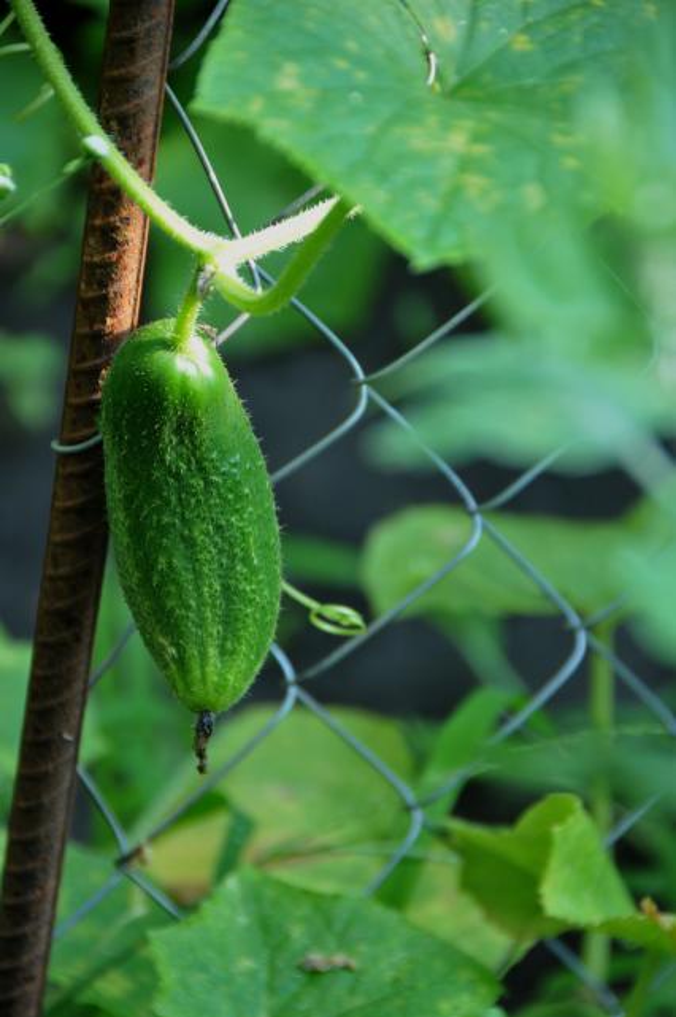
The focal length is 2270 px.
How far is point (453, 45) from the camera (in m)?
0.449
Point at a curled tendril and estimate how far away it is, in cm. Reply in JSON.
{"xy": [329, 614], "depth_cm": 55.1}
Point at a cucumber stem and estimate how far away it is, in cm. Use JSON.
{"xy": [188, 313], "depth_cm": 46.6}
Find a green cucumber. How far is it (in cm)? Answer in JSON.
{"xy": [189, 516], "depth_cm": 47.2}
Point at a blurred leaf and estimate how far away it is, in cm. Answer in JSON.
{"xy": [289, 802], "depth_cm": 75.4}
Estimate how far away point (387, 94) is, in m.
0.422
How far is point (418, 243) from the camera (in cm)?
39.3
